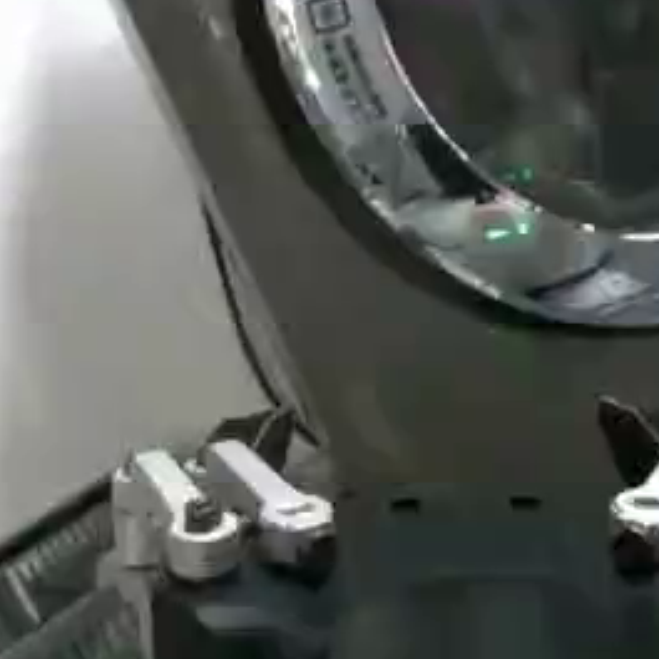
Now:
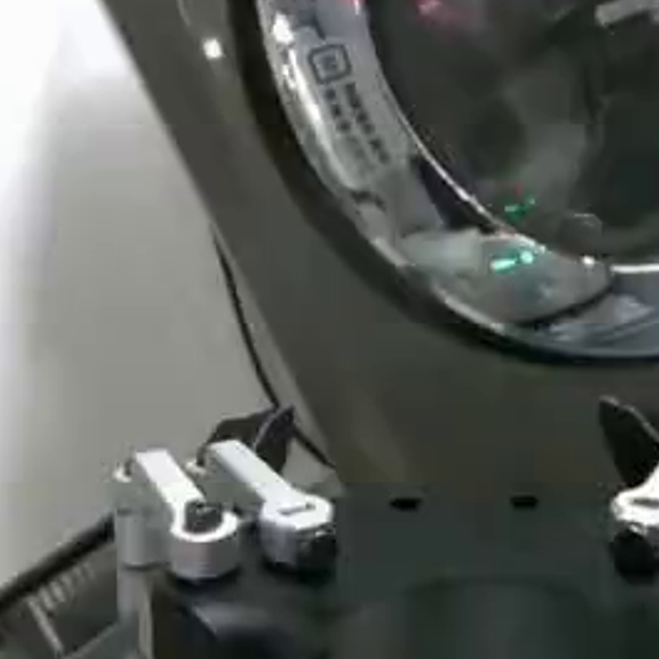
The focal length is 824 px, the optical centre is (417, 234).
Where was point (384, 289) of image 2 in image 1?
[380, 251]
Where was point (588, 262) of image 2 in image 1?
[589, 230]
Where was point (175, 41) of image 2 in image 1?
out of view
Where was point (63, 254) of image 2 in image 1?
[48, 224]
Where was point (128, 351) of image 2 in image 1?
[112, 324]
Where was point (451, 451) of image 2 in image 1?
[444, 422]
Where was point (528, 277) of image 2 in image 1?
[524, 246]
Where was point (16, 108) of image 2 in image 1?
[2, 73]
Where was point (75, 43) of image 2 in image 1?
[64, 9]
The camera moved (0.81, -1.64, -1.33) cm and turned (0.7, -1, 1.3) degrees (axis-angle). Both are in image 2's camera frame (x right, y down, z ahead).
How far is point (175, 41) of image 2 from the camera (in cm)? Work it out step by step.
Match in image 1: out of view, so can't triangulate
Depth by eye ~ 56.9 cm
